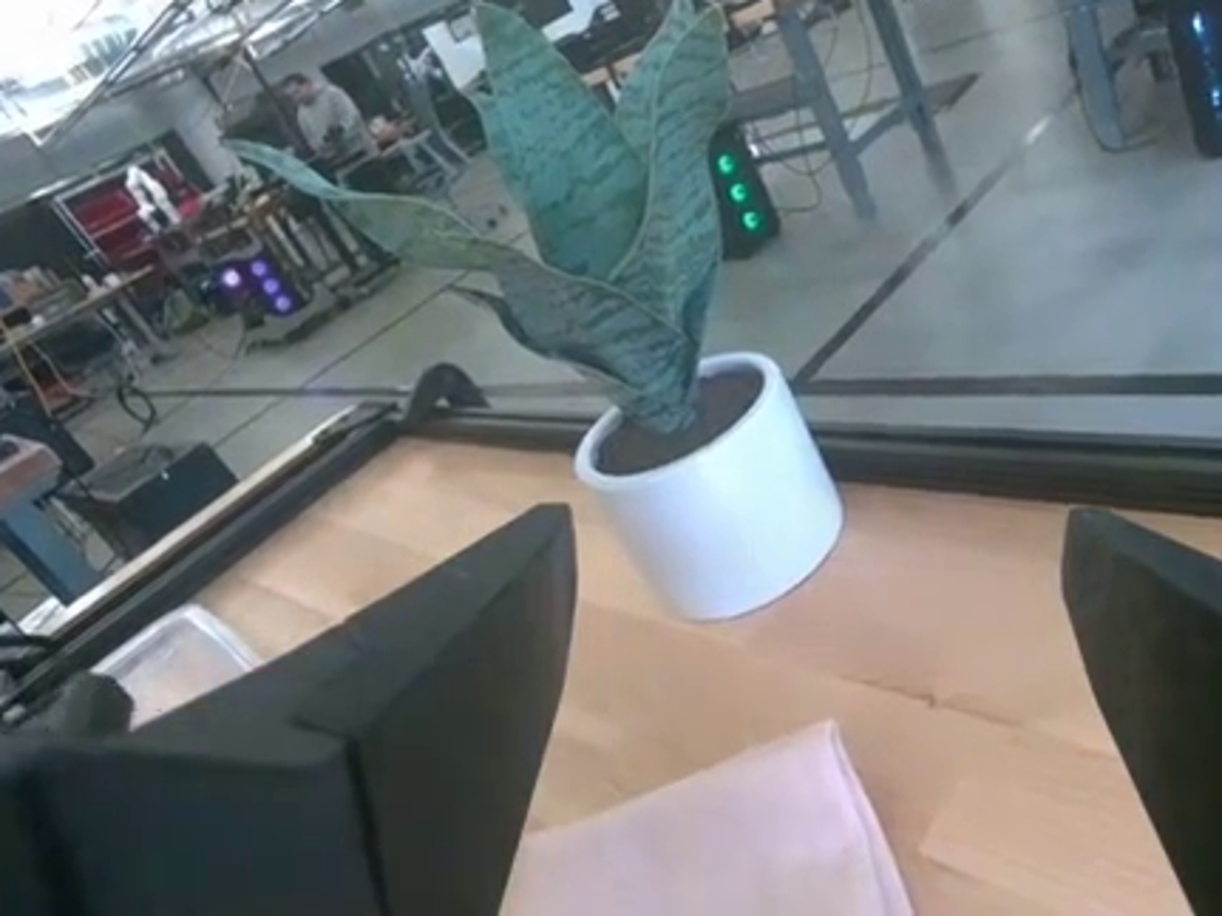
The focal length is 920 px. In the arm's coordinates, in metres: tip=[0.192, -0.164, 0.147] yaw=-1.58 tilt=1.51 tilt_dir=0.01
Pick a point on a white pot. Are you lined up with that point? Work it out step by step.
White pot: pixel (707, 489)
Where the gripper would land, going straight down: below the picture
Gap right in the picture ≈ -0.072 m
Gap up in the picture ≈ 0.215 m
Picture right, in the arm's axes = (cos(yaw), sin(yaw)) = (cos(-1.58), sin(-1.58)) = (-0.009, -1.000)
Picture up, in the arm's axes = (-sin(yaw), cos(yaw)) = (1.000, -0.009)
Move = gap right × picture right + gap up × picture up = -0.072 × (-0.009, -1.000) + 0.215 × (1.000, -0.009) = (0.216, 0.070) m
Target = tip + move = (0.192, -0.164) + (0.216, 0.070) = (0.408, -0.094) m
Distance to move = √(0.216² + 0.070²) = 0.227 m
Lined up (within 0.02 m)? 0.227 ≥ 0.02, so no
